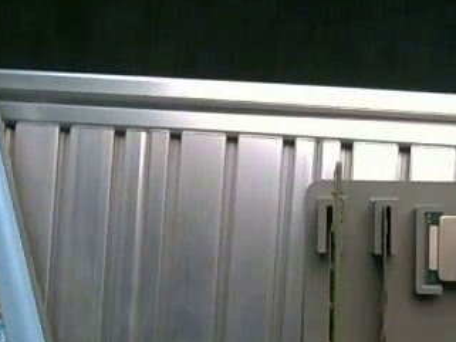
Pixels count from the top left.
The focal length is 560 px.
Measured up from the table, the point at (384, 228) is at 3.1 centimeters.
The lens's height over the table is 38.3 centimeters.
